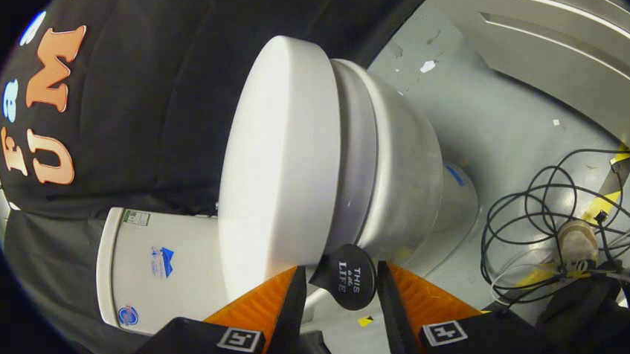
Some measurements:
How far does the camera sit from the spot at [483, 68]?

40.0 cm

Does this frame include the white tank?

yes

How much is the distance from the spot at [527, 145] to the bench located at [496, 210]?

I can't see the bench here.

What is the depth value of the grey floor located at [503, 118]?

36.4 cm

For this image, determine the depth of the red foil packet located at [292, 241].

This image doesn't seem to have a red foil packet in it.

